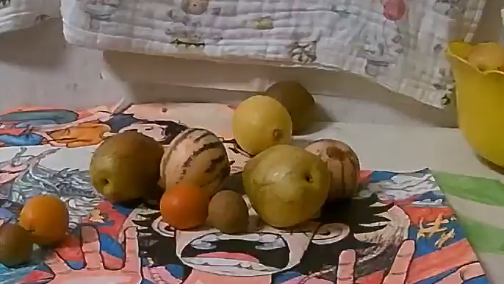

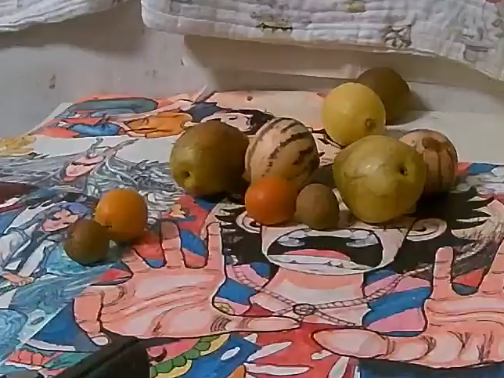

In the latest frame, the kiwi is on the left.
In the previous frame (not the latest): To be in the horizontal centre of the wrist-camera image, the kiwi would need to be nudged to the right.
